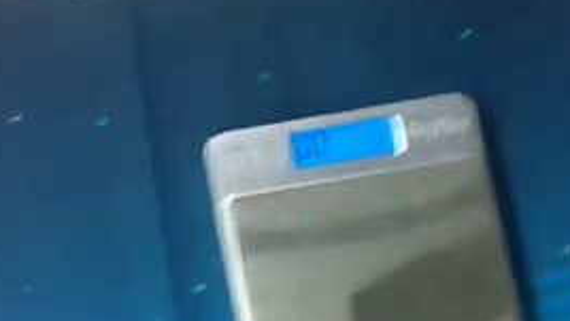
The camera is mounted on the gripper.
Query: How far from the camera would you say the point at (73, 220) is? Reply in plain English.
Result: In this image, the depth of the point at (73, 220) is roughly 36.7 centimetres.
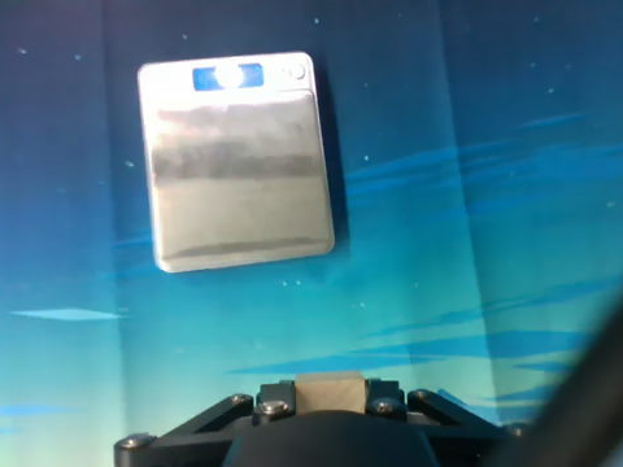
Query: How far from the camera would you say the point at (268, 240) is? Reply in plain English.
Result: In this image, the depth of the point at (268, 240) is roughly 35.0 centimetres.
